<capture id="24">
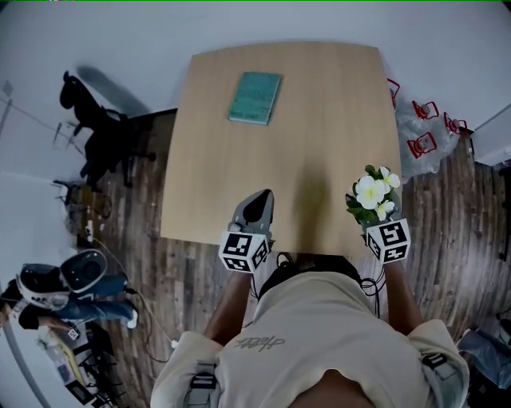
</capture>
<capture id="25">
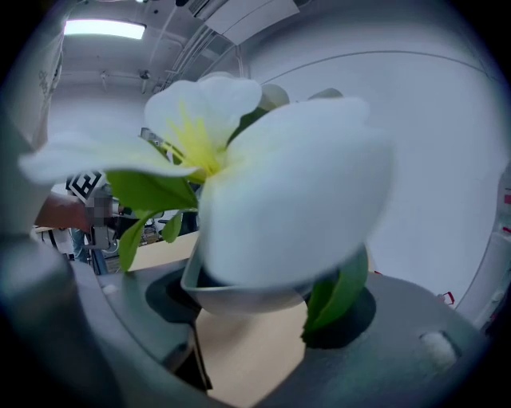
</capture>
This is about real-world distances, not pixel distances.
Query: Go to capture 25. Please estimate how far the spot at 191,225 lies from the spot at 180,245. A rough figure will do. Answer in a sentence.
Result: In the real scene, the spot at 191,225 and the spot at 180,245 are separated by 107 centimetres, point to point.
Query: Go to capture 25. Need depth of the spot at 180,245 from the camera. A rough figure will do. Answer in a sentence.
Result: The depth at the spot at 180,245 is 58 centimetres.
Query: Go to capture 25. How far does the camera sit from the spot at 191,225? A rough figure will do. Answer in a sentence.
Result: The image puts the spot at 191,225 at a depth of 154 centimetres.
